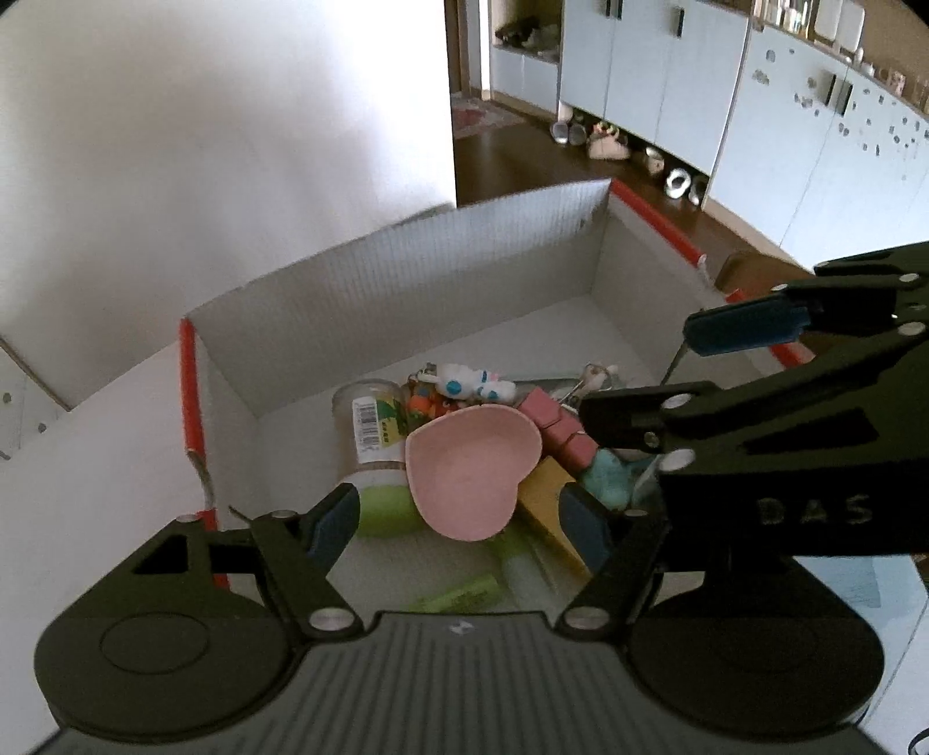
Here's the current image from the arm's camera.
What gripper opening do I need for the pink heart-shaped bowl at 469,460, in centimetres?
Around 6.4 cm across.
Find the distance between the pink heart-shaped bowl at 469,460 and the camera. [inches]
I'd estimate 8.1 in.
